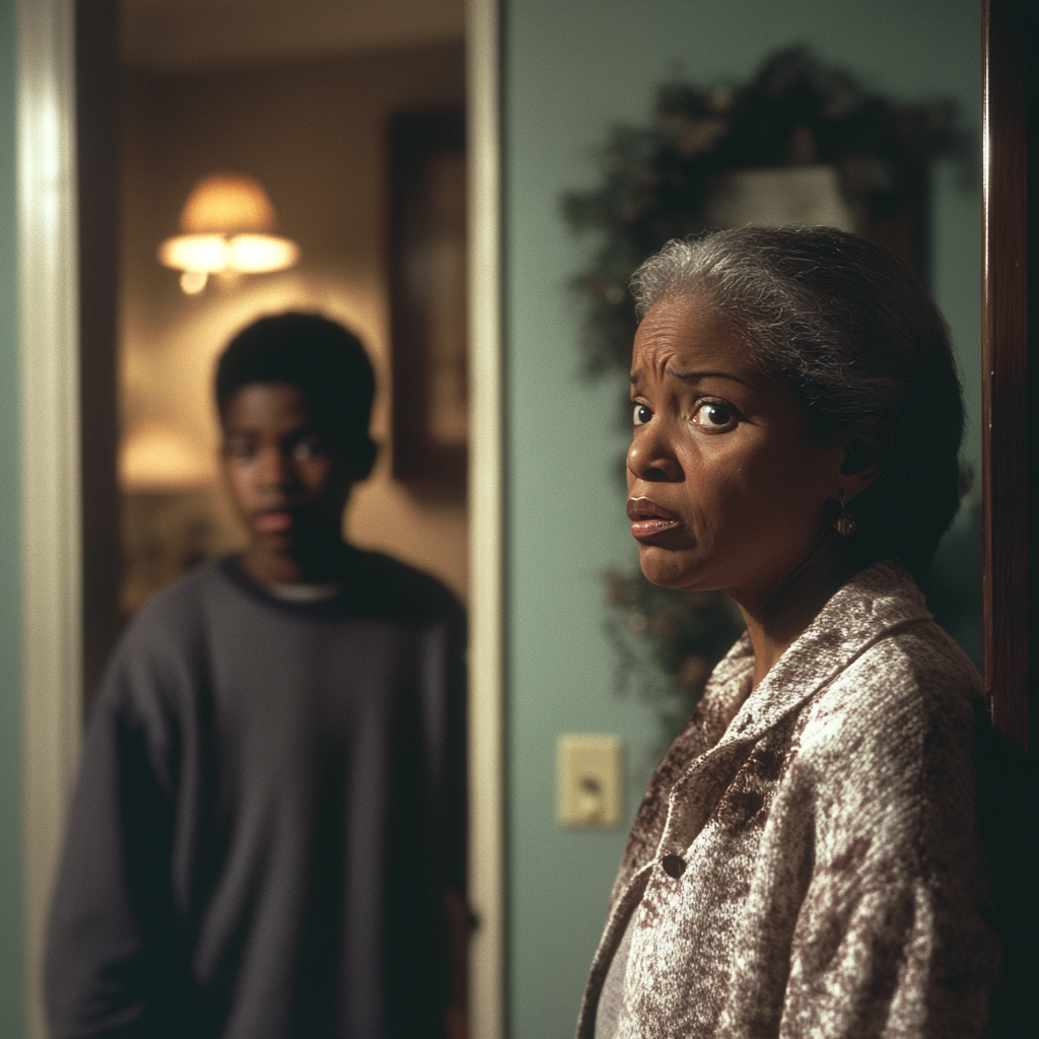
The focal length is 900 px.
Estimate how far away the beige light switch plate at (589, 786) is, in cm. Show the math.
Edge pixels: (589, 734), (589, 827)
True size ~ 11.9 cm
Apparent size = 827 - 734 = 93 px
Depth = focal length * true size / apparent size = 900 * 11.9 / 93 = 115.2 cm
